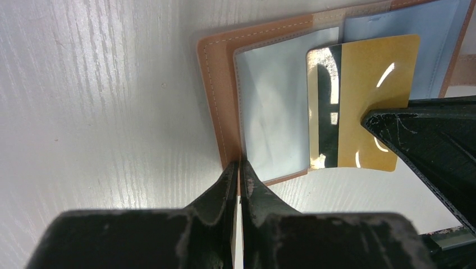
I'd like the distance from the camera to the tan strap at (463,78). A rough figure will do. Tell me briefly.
17 cm, roughly.

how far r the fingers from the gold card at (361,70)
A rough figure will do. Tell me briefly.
Around 9 cm to the gold card at (361,70).

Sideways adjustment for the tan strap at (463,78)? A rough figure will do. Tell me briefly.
For the tan strap at (463,78): 15 cm right.

